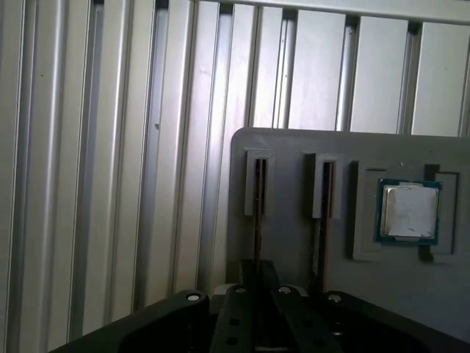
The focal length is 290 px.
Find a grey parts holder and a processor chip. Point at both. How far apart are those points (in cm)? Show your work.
Grey parts holder: at (324, 174), depth ≈ 16.2 cm
Processor chip: at (407, 218), depth ≈ 16.5 cm
Difference in the image plane ≈ 5.5 cm
Depth difference = 16.5 - 16.2 = 0.3 cm
Total distance = √(difference in the image plane² + depth difference²) = √(5.5² + 0.3²) = 5.5 cm
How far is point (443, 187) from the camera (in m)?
0.167
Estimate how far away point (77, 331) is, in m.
0.184
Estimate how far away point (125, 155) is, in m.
0.179
